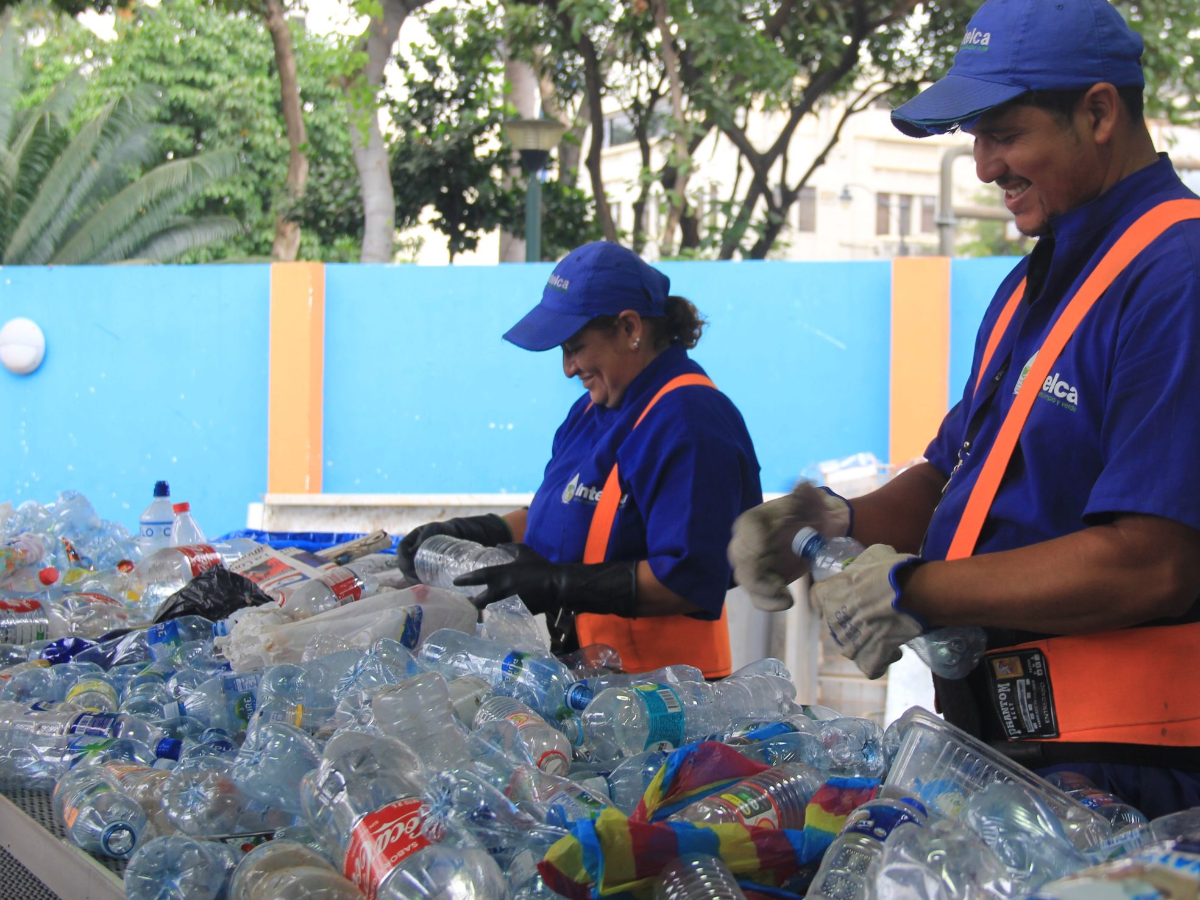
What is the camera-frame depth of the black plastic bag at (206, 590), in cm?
332.8
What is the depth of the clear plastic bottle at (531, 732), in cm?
218.9
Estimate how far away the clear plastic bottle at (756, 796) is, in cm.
185.1
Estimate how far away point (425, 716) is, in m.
2.25
